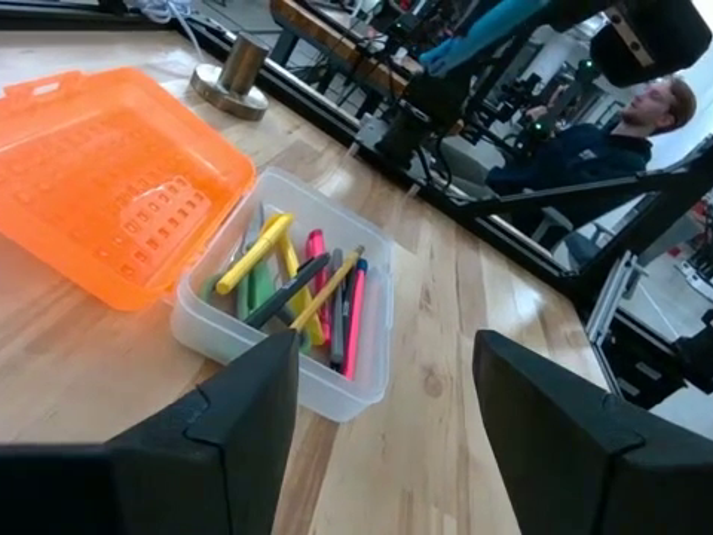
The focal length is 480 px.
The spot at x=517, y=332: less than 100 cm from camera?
yes
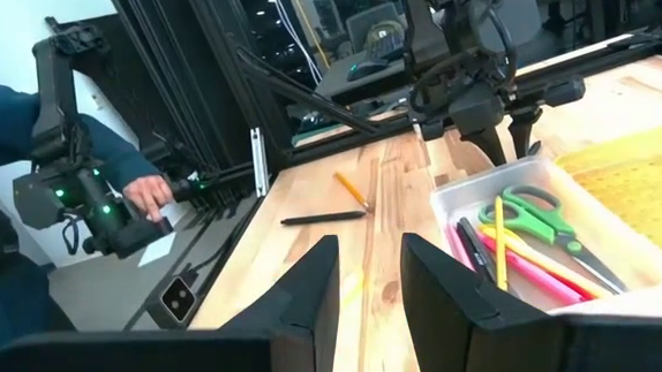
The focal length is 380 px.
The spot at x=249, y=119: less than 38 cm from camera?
no
